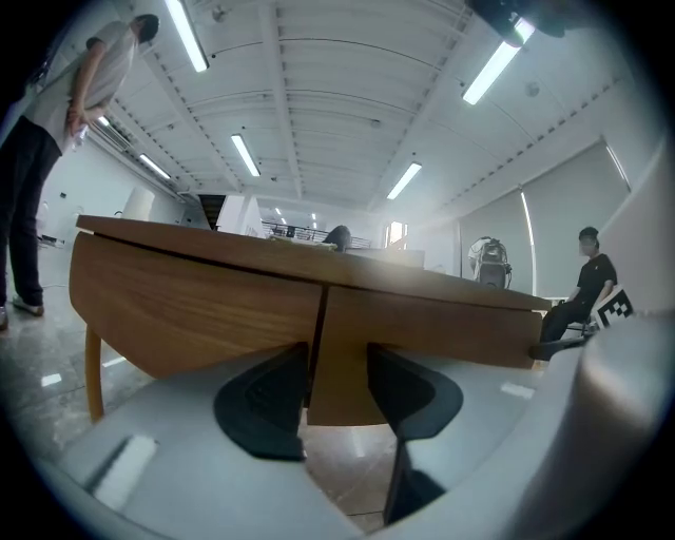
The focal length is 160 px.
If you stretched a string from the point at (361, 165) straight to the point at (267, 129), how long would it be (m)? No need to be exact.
1.9 m

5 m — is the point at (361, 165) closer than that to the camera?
yes

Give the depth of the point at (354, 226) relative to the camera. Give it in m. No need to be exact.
5.3 m

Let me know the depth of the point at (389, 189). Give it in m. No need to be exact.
3.5 m

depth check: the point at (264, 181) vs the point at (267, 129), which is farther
the point at (264, 181)

